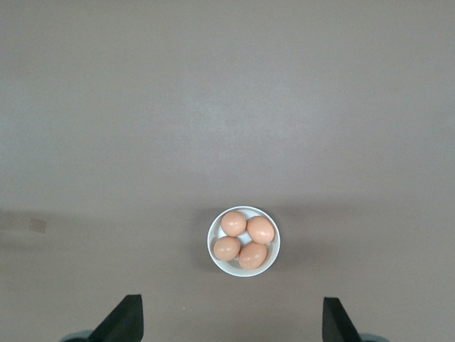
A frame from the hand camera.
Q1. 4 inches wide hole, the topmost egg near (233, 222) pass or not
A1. Yep.

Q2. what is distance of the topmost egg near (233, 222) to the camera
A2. Roughly 19.5 inches.

